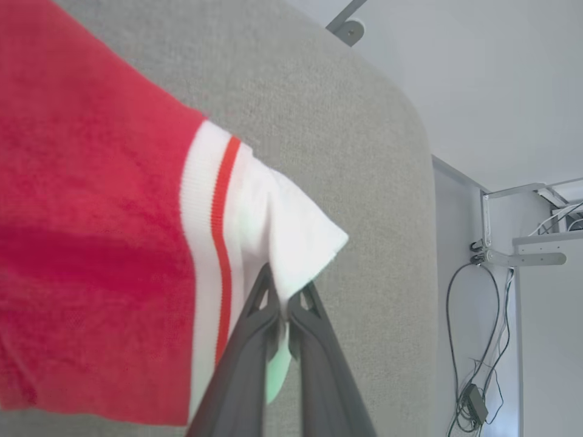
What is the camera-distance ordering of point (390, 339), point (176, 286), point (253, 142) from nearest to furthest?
point (176, 286) → point (253, 142) → point (390, 339)

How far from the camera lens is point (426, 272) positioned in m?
0.33

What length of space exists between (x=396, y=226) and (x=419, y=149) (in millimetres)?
127

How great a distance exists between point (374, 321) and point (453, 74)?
549 mm

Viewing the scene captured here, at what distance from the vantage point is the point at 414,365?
11.31 inches

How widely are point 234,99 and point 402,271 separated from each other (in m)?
0.22

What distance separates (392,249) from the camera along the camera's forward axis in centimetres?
29.6

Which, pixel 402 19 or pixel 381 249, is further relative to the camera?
pixel 402 19

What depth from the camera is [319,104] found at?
0.26 meters

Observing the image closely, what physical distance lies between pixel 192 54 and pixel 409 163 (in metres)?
0.26

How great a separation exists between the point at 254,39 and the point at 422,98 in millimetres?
542

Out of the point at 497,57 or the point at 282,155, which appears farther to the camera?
the point at 497,57

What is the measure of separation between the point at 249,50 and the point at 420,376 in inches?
12.75

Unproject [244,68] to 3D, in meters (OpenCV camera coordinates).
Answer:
(-0.034, -0.107, 0.211)

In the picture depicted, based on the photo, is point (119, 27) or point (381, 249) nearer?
point (119, 27)

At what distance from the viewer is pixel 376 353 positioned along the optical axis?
0.843ft

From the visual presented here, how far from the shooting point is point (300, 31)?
26.2cm

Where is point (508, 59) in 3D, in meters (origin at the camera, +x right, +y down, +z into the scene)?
(0.391, -0.287, 0.543)

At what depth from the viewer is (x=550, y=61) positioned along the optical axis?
1.756ft

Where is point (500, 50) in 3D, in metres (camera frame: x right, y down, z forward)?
(0.363, -0.294, 0.524)

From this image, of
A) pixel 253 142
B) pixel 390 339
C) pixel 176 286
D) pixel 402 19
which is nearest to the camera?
pixel 176 286

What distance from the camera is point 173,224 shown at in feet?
0.44

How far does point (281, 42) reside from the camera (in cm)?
24.2
